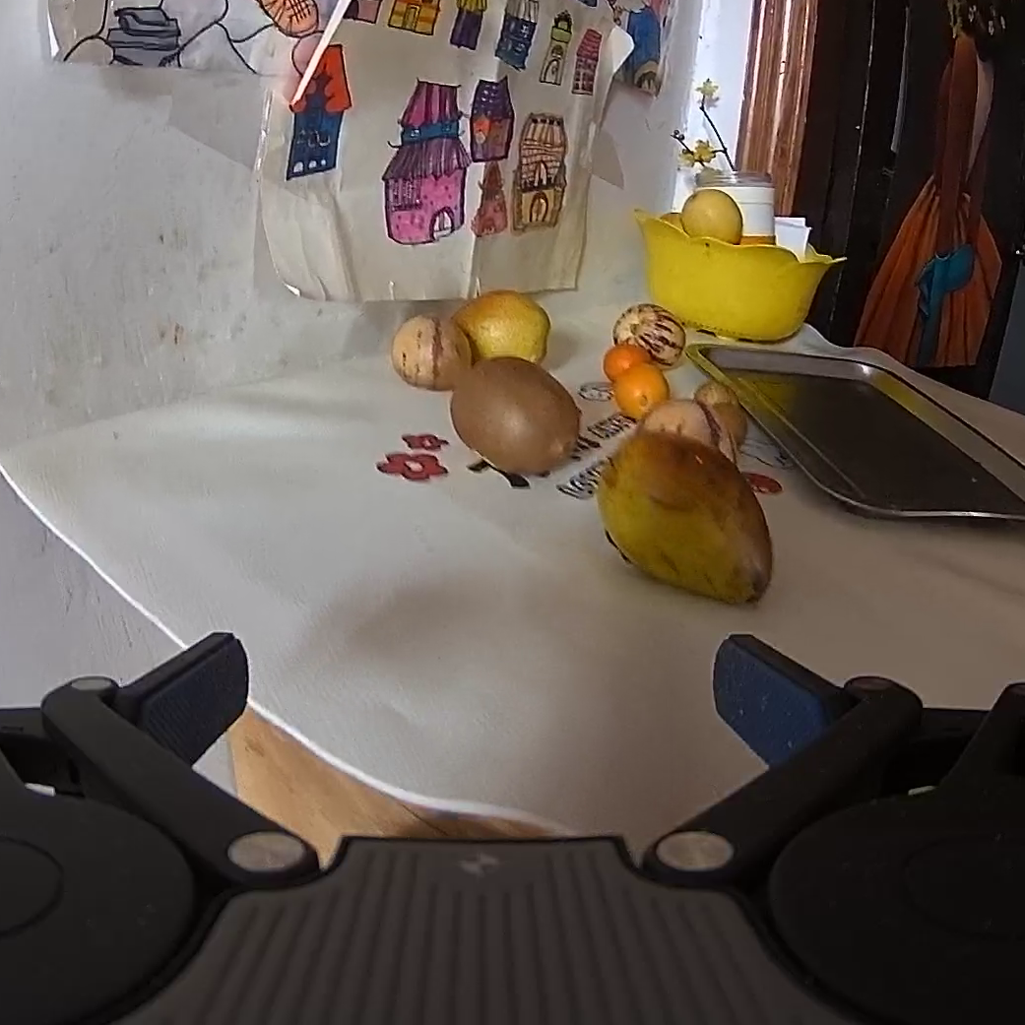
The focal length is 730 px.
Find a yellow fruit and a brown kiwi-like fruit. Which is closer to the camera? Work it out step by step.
Yellow fruit: at (678, 511), depth ≈ 23.9 cm
Brown kiwi-like fruit: at (514, 414), depth ≈ 32.6 cm
Compare the depths: 23.9 < 32.6
Closer: yellow fruit
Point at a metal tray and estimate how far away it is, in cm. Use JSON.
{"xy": [892, 453], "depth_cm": 42.9}
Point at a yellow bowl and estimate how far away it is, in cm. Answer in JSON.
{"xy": [744, 293], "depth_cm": 62.7}
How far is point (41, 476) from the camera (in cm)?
26.8
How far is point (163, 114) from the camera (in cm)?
30.1
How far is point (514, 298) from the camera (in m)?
0.462
